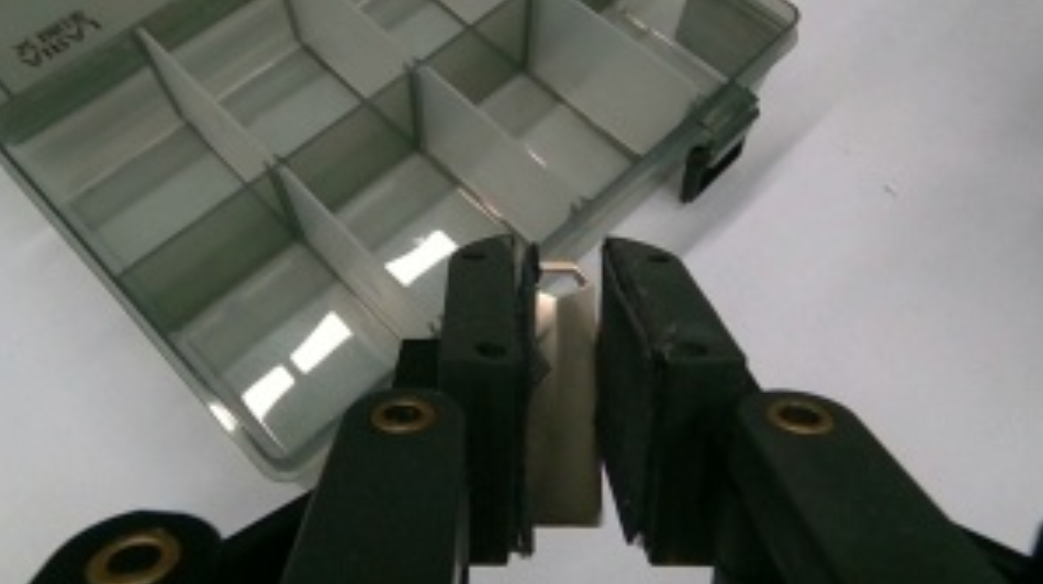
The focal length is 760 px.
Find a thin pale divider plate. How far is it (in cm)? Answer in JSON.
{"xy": [572, 424], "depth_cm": 9.4}
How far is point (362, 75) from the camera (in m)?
0.242
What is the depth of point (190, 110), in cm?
22.6
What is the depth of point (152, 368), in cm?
21.4
